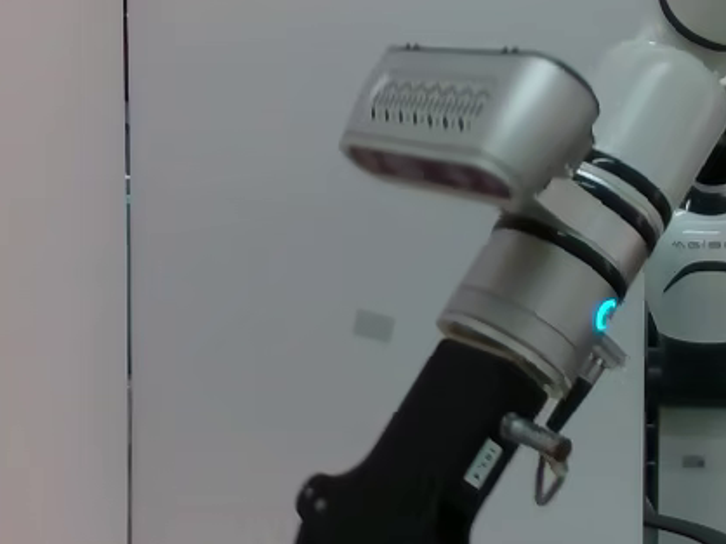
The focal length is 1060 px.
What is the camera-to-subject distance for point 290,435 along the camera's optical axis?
0.83m

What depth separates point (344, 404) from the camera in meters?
0.83

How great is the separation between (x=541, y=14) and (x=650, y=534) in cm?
203.7

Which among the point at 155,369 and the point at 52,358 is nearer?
the point at 52,358

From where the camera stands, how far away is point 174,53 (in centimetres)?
84.8

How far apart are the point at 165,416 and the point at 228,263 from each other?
13.4 centimetres

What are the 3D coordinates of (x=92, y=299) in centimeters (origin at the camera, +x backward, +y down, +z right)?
(-80.7, 2.1, -20.4)

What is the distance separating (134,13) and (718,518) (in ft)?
6.91

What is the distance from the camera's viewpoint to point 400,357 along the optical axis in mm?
819

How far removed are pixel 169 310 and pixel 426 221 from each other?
218 millimetres

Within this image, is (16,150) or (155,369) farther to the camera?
(155,369)

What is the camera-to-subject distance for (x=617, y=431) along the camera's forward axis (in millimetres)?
790

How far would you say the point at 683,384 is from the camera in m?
2.40

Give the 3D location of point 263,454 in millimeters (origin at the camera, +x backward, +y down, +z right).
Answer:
(-838, 146, -80)

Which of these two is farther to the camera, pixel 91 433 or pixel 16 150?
pixel 91 433

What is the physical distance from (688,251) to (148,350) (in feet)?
5.60

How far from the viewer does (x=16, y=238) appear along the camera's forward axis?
0.71 m

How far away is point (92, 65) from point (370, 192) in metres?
0.23

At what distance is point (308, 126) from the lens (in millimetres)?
833

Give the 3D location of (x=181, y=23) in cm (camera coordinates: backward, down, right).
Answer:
(-84.7, -19.3, -14.1)

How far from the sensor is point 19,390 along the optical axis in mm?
718
